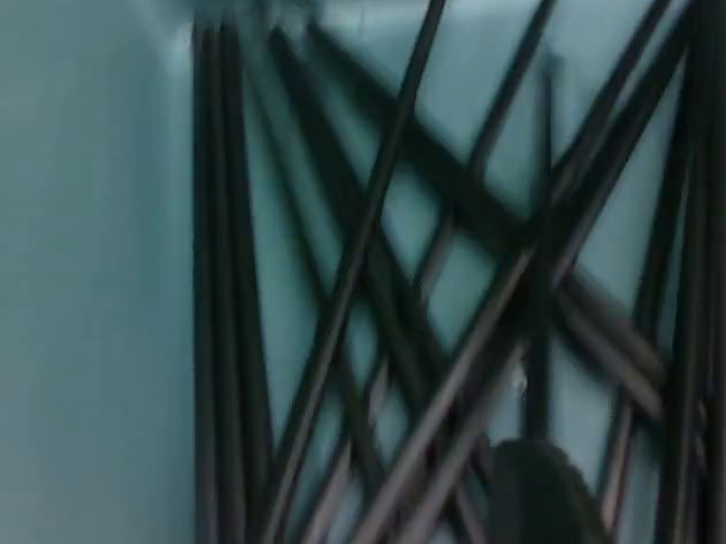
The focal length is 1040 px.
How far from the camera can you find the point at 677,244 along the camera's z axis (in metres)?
0.250

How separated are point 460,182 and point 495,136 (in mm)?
16

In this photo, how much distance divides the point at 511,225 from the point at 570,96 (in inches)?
1.58

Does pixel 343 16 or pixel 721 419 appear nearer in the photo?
pixel 721 419

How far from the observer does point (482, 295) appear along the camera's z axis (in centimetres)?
24.9

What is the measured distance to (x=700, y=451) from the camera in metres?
0.227

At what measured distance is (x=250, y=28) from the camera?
0.281m

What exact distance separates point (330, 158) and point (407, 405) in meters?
0.066

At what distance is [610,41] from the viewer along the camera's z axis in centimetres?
26.9

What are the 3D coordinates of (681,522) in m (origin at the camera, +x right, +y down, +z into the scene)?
(0.065, 0.051, 0.220)

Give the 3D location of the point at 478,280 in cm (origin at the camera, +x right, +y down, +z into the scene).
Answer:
(2.7, 0.2, 25.0)

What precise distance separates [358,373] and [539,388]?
42mm

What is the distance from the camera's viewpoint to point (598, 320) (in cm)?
24.0

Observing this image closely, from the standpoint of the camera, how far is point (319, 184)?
26.1 cm

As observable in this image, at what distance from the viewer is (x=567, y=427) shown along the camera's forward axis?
0.236 metres

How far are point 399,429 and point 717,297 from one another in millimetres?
76

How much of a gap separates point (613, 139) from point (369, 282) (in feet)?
0.224

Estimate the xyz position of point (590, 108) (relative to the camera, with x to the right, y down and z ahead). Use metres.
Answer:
(0.056, -0.041, 0.262)

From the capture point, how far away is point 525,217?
25.5 cm
